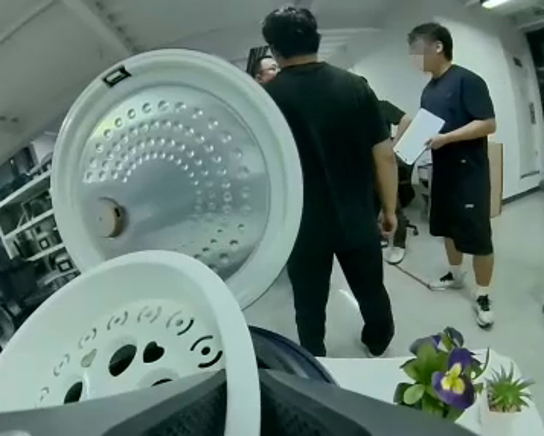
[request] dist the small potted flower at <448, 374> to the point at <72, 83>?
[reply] The straight-line distance between the small potted flower at <448, 374> and the point at <72, 83> is 367.6 centimeters.
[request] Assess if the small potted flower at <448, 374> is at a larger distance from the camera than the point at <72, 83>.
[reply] no
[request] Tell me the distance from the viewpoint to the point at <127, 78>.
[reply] As far as I can tell, the point at <127, 78> is 17.7 centimeters from the camera.
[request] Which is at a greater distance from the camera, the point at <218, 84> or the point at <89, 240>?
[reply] Out of the point at <218, 84> and the point at <89, 240>, the one further from the camera is the point at <89, 240>.
